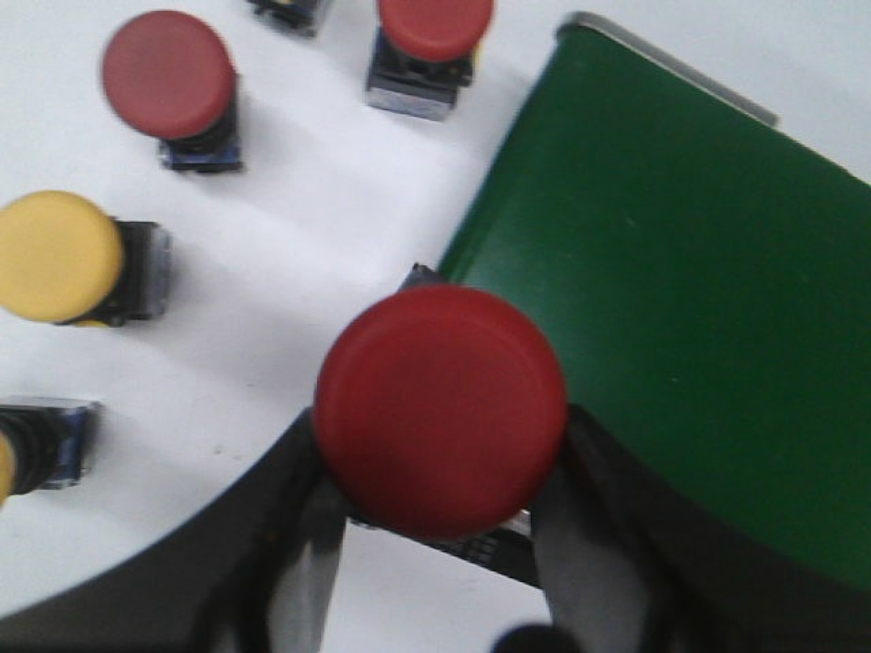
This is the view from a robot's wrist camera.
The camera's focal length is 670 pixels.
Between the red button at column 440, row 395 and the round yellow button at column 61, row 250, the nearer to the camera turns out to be the red button.
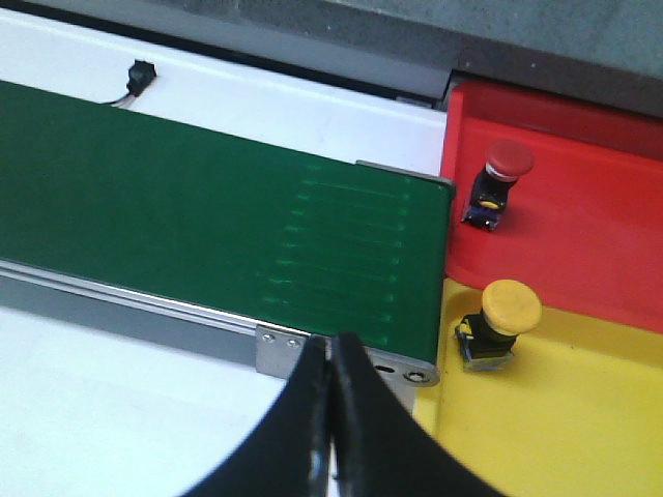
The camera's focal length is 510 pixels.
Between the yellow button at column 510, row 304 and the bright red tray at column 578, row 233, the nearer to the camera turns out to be the yellow button.
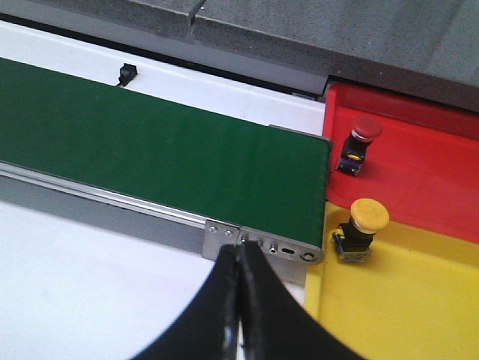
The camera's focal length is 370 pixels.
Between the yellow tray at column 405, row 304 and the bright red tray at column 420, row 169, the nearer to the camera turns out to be the yellow tray.
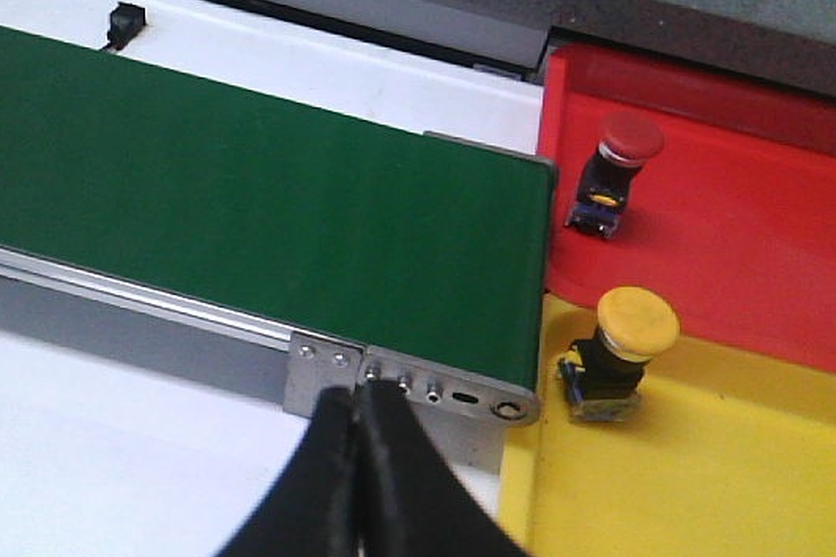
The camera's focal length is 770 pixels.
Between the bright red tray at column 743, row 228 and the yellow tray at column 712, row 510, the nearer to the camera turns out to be the yellow tray.
